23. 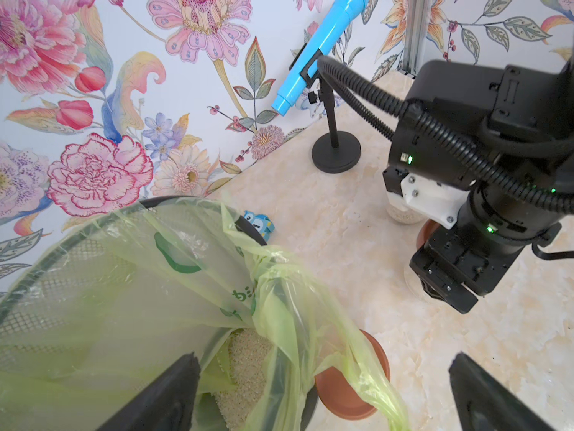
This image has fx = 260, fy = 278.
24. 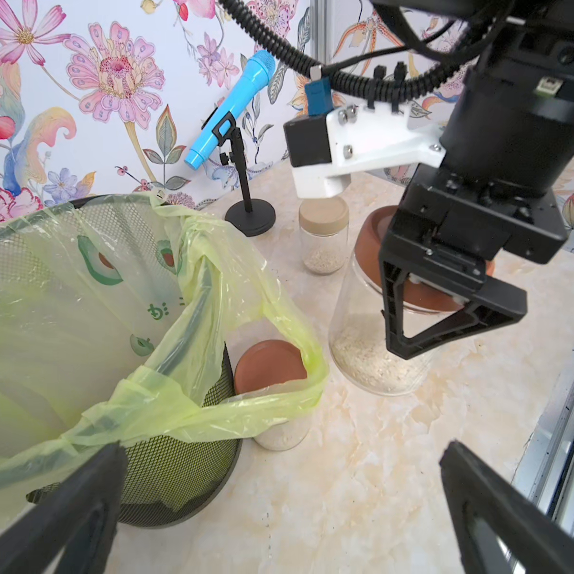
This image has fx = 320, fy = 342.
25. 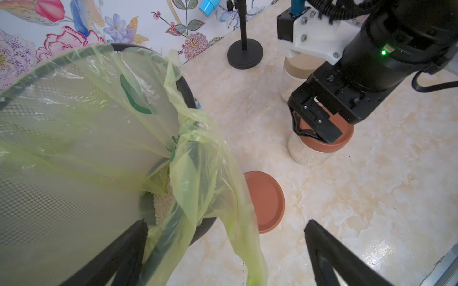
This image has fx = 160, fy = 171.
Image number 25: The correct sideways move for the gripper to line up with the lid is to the right.
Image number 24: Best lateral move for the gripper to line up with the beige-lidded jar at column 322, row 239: right.
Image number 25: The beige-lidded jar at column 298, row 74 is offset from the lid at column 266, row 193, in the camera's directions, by 8.4 centimeters to the right, 19.4 centimeters up and 8.2 centimeters forward.
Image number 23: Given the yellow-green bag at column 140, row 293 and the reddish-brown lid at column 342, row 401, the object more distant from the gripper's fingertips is the yellow-green bag.
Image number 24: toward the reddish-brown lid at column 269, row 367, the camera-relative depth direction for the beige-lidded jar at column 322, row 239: closer
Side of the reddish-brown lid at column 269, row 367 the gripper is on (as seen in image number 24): right
